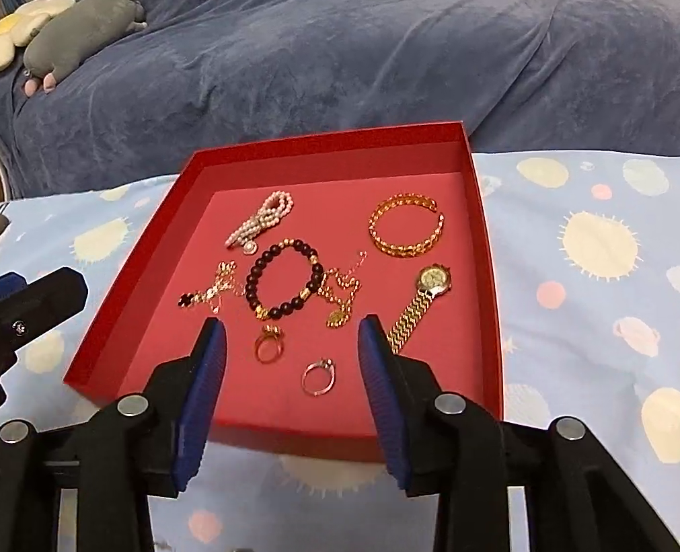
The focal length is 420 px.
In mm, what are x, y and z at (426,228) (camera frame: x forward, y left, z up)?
(301, -64, 34)

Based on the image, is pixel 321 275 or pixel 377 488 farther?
pixel 321 275

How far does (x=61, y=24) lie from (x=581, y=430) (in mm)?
1353

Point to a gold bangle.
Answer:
(406, 226)

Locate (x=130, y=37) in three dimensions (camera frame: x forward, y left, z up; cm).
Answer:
(95.5, 61.0, 69.3)

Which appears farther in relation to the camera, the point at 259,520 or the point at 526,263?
the point at 526,263

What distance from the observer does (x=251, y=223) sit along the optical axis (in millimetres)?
323

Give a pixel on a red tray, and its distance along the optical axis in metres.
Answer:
[129, 293], 0.271 metres

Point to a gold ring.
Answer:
[270,345]

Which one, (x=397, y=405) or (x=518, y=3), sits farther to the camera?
(x=518, y=3)

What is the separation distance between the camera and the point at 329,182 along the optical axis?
0.358 metres

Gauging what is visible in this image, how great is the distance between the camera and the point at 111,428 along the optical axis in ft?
0.224

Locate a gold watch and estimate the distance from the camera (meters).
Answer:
(425, 296), 0.260 meters

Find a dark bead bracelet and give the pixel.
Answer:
(287, 280)

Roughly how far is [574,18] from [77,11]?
1295mm

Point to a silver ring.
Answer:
(319,377)

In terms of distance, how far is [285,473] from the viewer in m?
0.203

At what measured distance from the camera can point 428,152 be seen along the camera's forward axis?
32.3cm

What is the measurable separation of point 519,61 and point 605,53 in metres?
0.185

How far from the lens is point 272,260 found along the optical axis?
12.31 inches

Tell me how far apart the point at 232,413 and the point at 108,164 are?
90.8cm

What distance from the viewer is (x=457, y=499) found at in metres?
0.060

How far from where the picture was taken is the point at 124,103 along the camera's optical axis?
2.599 ft
